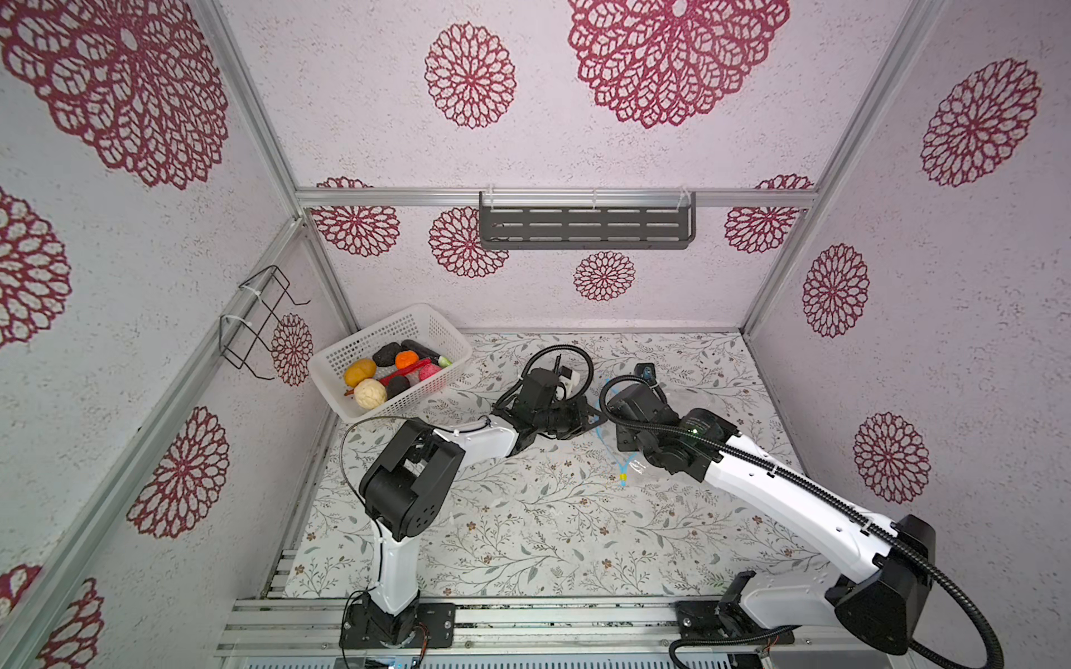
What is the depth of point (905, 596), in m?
0.380
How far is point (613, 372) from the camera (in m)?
1.139
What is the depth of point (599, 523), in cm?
87.7
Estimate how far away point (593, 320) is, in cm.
126.4
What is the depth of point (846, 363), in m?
0.910
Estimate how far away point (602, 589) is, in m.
0.797
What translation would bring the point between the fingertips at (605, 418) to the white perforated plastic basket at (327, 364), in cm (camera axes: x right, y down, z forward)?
-68.1, -11.9, 16.7
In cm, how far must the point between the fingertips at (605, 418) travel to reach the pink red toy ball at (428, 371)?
46.4
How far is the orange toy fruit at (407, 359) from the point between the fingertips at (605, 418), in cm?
55.1
